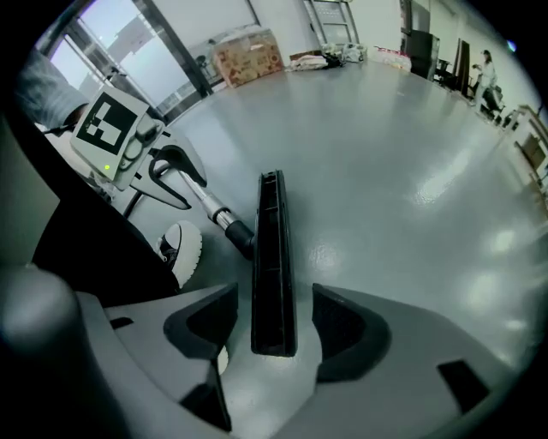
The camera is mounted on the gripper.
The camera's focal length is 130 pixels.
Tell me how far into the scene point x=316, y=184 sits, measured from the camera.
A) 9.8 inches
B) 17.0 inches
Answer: A
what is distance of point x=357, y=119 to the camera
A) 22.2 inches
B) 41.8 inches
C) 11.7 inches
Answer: C
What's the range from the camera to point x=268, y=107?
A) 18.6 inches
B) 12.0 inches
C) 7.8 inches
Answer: A
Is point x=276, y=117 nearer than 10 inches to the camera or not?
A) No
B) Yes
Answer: A
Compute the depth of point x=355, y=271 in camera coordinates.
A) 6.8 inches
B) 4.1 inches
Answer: A
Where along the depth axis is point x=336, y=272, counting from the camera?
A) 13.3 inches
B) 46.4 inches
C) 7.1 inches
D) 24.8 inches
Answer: C
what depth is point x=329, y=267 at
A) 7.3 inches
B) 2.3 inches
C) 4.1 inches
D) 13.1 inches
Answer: A
